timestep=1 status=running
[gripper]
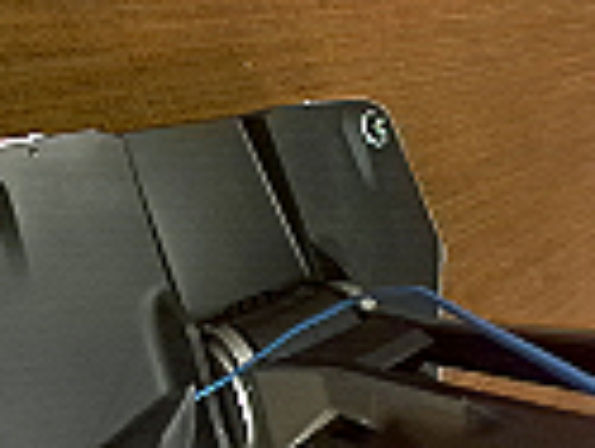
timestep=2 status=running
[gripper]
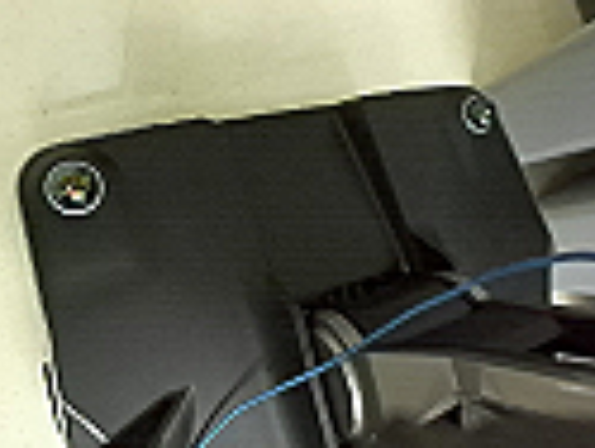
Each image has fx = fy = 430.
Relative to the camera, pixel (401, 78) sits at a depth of 977 mm.
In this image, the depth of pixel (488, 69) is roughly 1095 mm.
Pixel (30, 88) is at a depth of 650 mm.
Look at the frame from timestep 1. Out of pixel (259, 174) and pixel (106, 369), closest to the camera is pixel (106, 369).
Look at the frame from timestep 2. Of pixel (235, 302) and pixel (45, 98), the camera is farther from pixel (45, 98).
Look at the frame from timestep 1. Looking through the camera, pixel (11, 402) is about 363 mm away.
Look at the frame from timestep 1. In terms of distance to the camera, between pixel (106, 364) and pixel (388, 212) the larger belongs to pixel (388, 212).
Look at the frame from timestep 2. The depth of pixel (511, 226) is 614 mm.
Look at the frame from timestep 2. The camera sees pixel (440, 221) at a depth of 563 mm.
